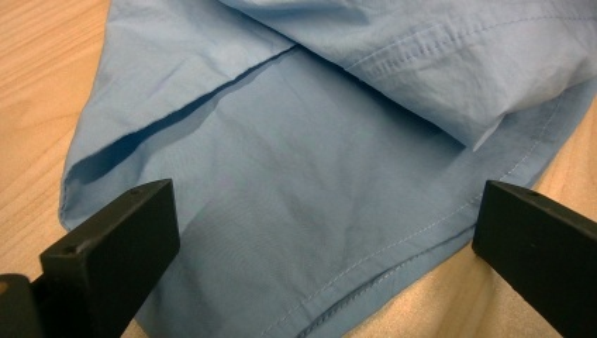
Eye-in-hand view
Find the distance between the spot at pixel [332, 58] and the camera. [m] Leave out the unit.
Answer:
0.113
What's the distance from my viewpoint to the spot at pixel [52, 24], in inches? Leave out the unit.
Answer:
5.6
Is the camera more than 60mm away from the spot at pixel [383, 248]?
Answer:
yes
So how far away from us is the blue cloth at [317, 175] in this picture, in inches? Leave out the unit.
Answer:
4.2
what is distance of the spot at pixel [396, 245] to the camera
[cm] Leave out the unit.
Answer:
9.4
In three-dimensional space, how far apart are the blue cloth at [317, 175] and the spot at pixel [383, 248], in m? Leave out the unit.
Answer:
0.032
